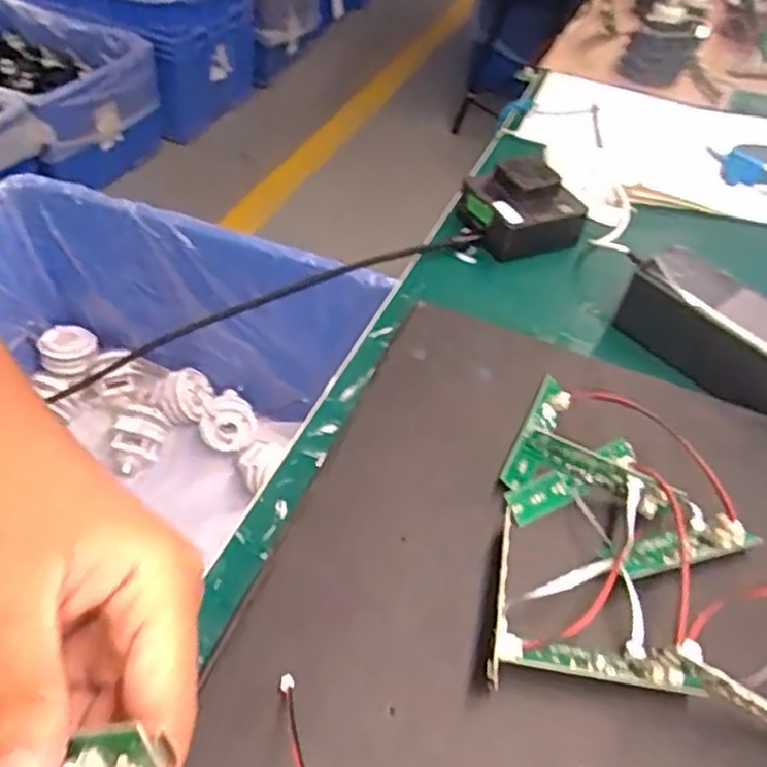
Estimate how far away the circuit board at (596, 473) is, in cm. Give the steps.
Opposite edges: (529, 435), (667, 506)
Actual size ≈ 7.8 cm
Size in pixels = √((667 − 529)² + (506 − 435)²) = 155 px
Focal length ≈ 720 px
Depth = focal length × actual size / size in pixels = 720 × 7.8 / 155 = 36.2 cm
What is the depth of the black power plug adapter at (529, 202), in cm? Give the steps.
Opposite edges: (456, 208), (586, 208)
Actual size ≈ 9.8 cm
Size in pixels = 586 − 456 = 130 px
Depth = focal length × actual size / size in pixels = 720 × 9.8 / 130 = 54.3 cm
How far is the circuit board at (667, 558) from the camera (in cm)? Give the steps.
Opposite edges: (627, 571), (757, 535)
Actual size ≈ 6.5 cm
Size in pixels = √((757 − 627)² + (571 − 535)²) = 135 px
Depth = focal length × actual size / size in pixels = 720 × 6.5 / 135 = 34.7 cm
